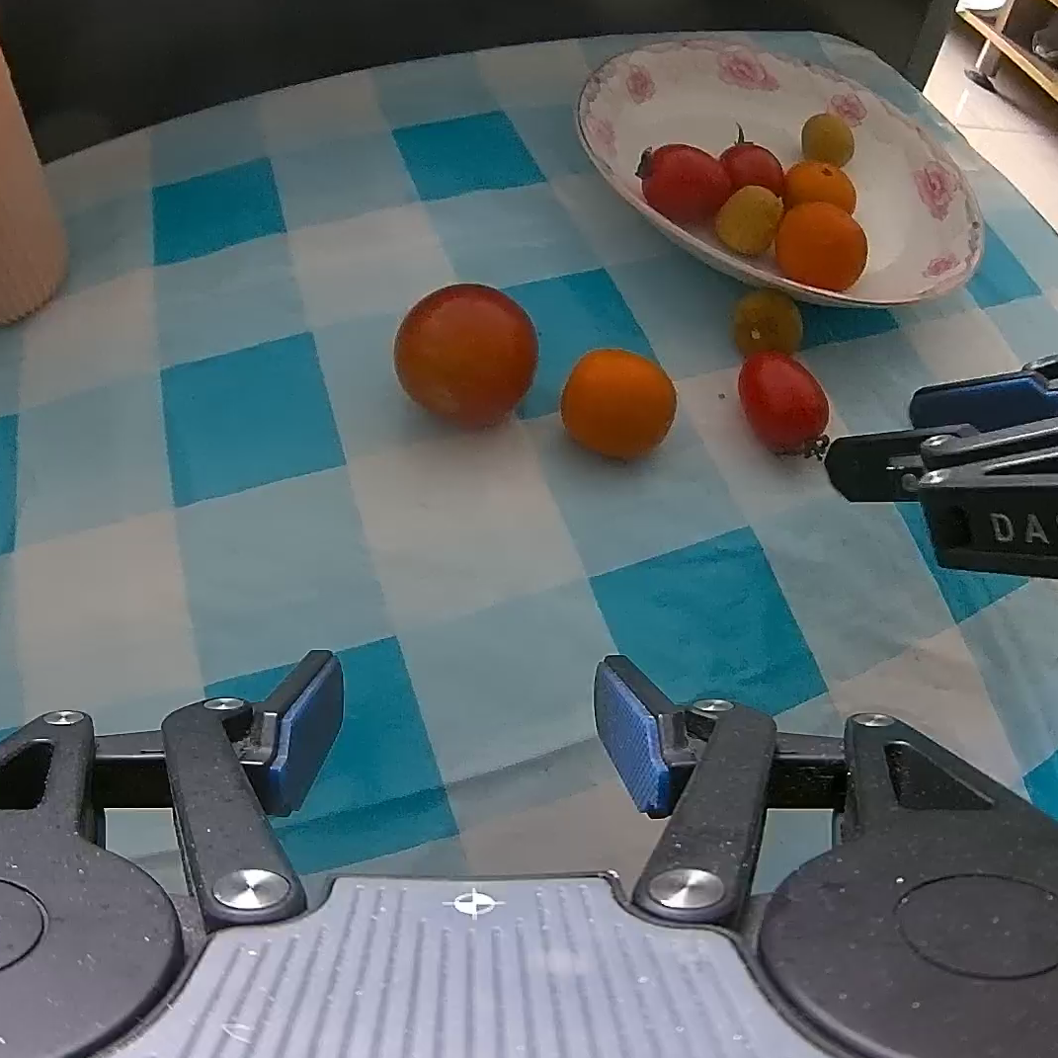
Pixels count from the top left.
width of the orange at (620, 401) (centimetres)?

3.4

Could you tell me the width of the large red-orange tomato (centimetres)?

4.2

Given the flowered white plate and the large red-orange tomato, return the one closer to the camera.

large red-orange tomato

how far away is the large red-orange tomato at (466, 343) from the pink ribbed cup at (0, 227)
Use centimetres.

18.1

